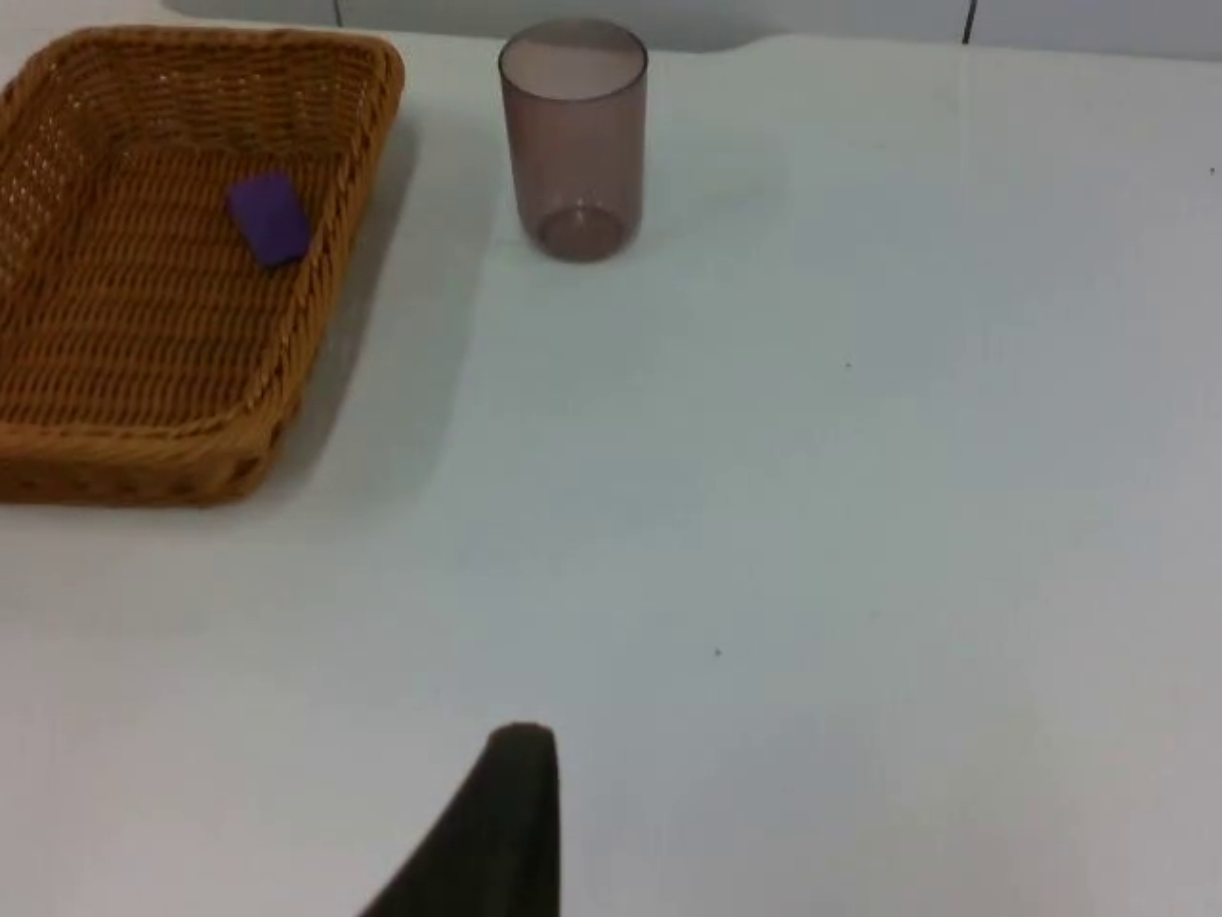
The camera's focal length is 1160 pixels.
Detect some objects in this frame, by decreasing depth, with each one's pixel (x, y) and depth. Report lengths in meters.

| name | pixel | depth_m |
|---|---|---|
| translucent plastic cup | [573, 92] | 0.580 |
| purple block | [266, 209] | 0.571 |
| brown wicker basket | [147, 358] | 0.546 |

